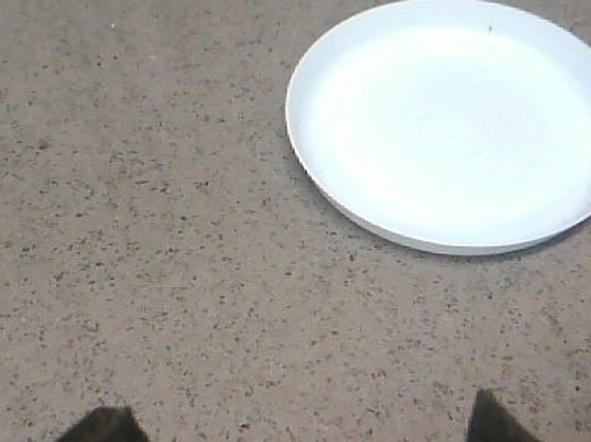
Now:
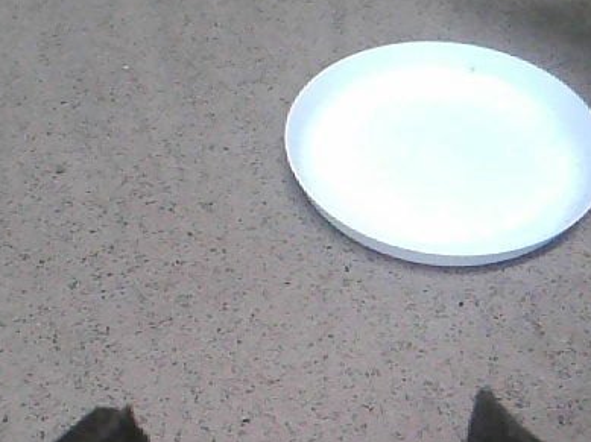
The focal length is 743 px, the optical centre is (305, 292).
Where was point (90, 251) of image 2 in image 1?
[77, 237]
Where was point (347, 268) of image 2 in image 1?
[352, 256]
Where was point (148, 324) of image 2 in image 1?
[139, 319]
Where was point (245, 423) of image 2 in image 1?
[244, 428]
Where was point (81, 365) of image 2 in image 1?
[69, 365]
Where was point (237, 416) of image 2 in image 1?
[235, 422]
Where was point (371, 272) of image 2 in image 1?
[378, 261]
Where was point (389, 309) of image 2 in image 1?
[397, 302]
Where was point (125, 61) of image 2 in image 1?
[112, 18]
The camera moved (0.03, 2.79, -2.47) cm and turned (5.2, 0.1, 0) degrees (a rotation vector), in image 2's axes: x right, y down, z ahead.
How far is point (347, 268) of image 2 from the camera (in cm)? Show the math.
Match in image 1: (352, 256)
Lens distortion: small
Corrected for the turn = (352, 256) rotated by (-5.2, -0.1, 0) degrees = (351, 323)
Parallax in y = 323 - 268 = 55 px
Pixels from centre = 323 - 292 = 31 px
Depth = (focal length * move down - pixels from centre * move ahead) / parallax = (743 * 2.79 - 31 * (-2.47)) / 55 = (2072.97 - (-76.57)) / 55 = 2149.54 / 55 = 39.1 cm
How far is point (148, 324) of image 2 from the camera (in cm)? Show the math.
Match in image 1: (139, 319)
Lens distortion: small
Corrected for the turn = (139, 319) rotated by (-5.2, -0.1, 0) degrees = (136, 387)
Parallax in y = 387 - 324 = 63 px
Pixels from centre = 387 - 292 = 95 px
Depth = (focal length * move down - pixels from centre * move ahead) / parallax = (743 * 2.79 - 95 * (-2.47)) / 63 = (2072.97 - (-234.65)) / 63 = 2307.62 / 63 = 36.6 cm
